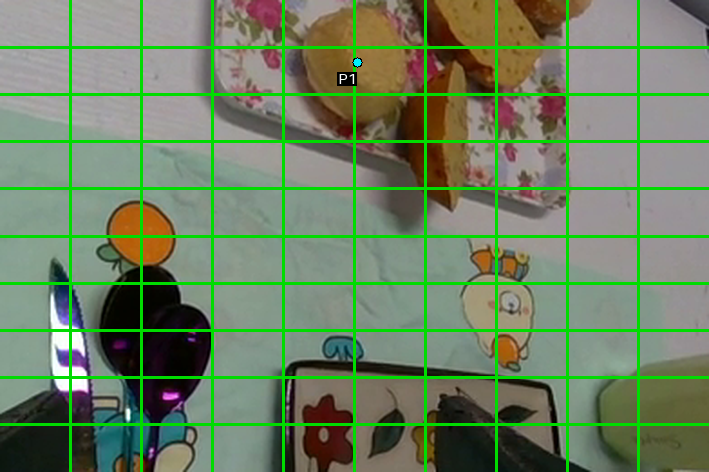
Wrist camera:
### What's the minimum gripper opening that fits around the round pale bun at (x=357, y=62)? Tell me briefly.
My estimate is 6.1 cm.

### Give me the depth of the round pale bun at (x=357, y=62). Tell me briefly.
39.9 cm or so.

